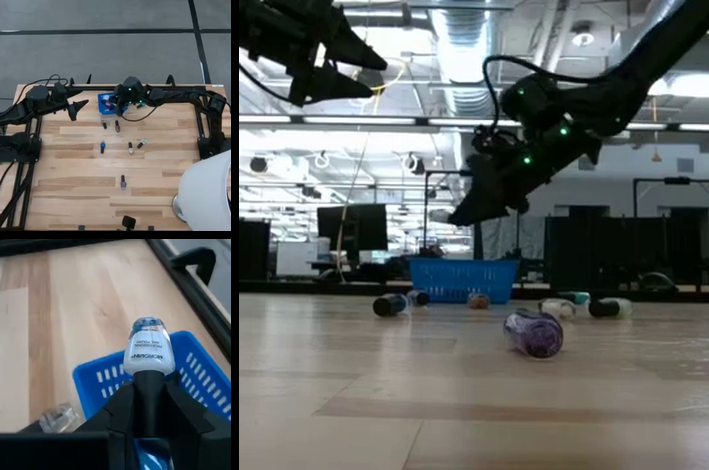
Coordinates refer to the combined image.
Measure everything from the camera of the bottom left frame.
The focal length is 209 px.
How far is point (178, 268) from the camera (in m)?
0.345
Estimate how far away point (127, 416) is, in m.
0.069
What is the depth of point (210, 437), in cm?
5.6
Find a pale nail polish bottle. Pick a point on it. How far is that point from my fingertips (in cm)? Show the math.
Where the fingertips would meet: pixel (149, 391), depth ≈ 10.9 cm
Pale nail polish bottle: pixel (147, 353), depth ≈ 10.4 cm
Ahead = object depth - fingertip depth = 10.4 - 10.9 = -0.5 cm
Right of the fingertips ≈ -0.1 cm
Down from the fingertips ≈ -2.0 cm
Straight-line distance = √(ahead² + right² + down²) = √((-0.5)² + (-0.1)² + (-2.0)²) = 2.1 cm
